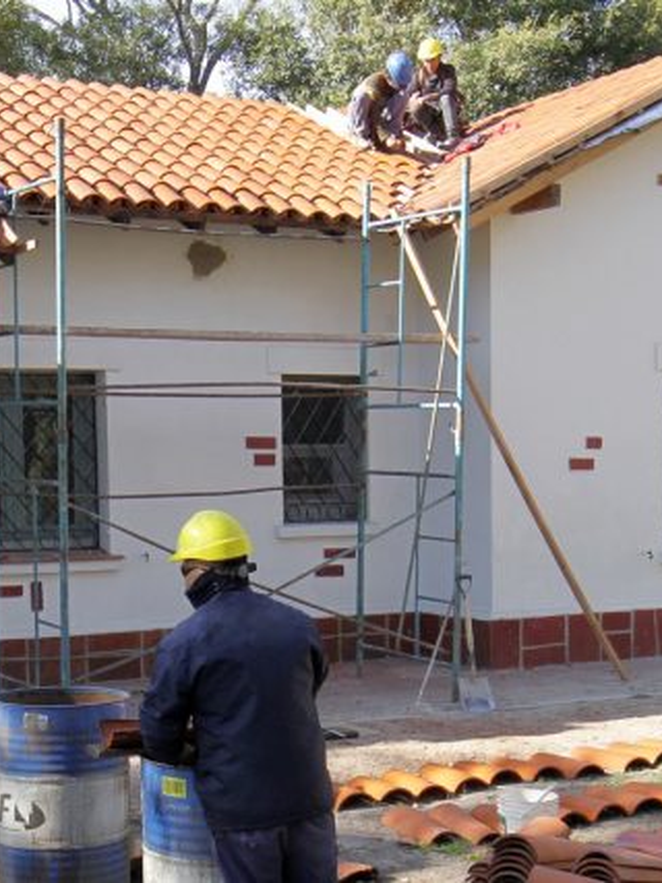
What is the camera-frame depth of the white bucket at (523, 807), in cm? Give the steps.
Opposite edges: (496, 809), (560, 809)
True span across the view ≈ 26.4 cm
Span in the image = 560 - 496 = 64 px
Focal length ≈ 1430 px
Depth = focal length × true span / span in the image = 1430 × 26.4 / 64 = 589.9 cm
